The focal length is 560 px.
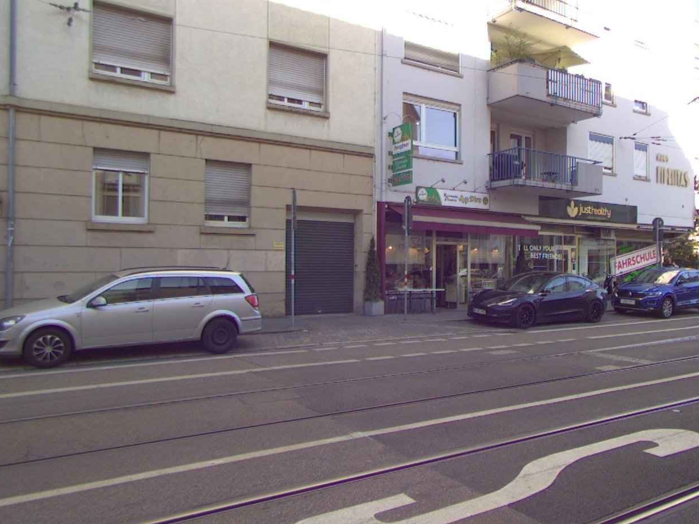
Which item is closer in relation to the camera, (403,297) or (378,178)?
(403,297)

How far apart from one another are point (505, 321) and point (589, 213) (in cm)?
915

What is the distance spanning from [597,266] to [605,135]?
5.80 m

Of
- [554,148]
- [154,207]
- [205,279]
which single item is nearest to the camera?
[205,279]

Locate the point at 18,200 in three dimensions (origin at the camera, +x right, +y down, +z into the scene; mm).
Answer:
(-6944, -1260, 12437)

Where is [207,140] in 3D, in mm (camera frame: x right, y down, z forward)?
(-3511, -2931, 14312)

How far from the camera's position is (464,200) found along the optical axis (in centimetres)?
1830

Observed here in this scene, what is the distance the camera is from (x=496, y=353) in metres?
9.10

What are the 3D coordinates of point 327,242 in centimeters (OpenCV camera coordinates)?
(-62, -55, 1638)

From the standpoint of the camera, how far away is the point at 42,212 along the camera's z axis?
12.7 meters

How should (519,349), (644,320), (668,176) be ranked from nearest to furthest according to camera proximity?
(519,349)
(644,320)
(668,176)

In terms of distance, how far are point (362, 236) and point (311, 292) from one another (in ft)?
7.00

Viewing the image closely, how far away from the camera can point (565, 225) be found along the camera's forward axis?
2249 cm

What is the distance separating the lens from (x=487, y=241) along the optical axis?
19938 millimetres

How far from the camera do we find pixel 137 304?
988cm

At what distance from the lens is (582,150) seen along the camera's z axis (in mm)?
21261

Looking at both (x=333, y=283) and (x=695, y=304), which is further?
(x=695, y=304)

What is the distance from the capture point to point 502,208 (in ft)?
63.3

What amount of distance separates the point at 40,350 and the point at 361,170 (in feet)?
31.8

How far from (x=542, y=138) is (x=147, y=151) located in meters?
15.0

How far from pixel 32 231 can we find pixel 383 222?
943cm

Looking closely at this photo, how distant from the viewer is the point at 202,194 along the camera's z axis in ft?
47.4

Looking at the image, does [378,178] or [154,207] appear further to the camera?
[378,178]
